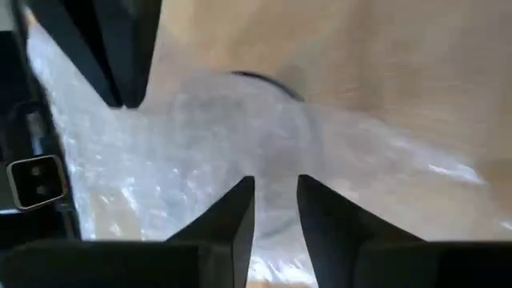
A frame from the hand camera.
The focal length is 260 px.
How much space is there between your fingertips and the bubble wrap sheet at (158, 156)?
A) 7.4 cm
B) 17.0 cm
C) 11.2 cm
=> B)
